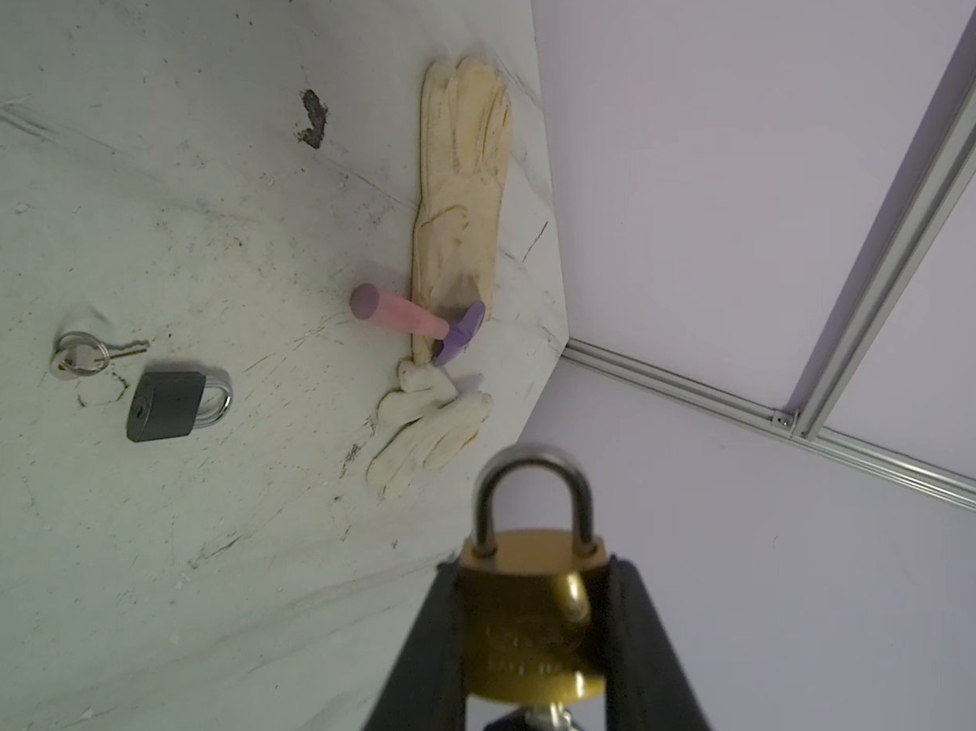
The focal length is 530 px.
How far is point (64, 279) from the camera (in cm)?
22.6
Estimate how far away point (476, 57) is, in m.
0.450
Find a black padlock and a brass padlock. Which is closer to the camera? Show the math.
Black padlock: at (166, 414), depth ≈ 27.0 cm
Brass padlock: at (534, 575), depth ≈ 8.5 cm
Compare the depths: 8.5 < 27.0
Closer: brass padlock
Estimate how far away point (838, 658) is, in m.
0.660
